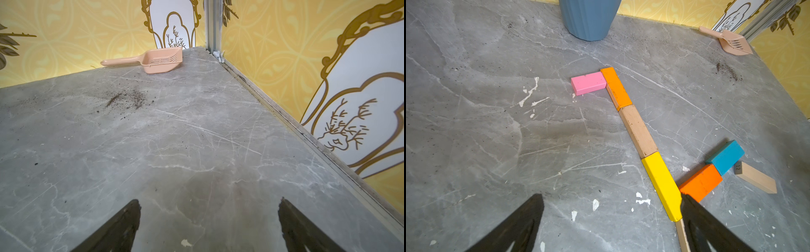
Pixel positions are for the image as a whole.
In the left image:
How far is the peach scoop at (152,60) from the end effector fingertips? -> 36.9 cm
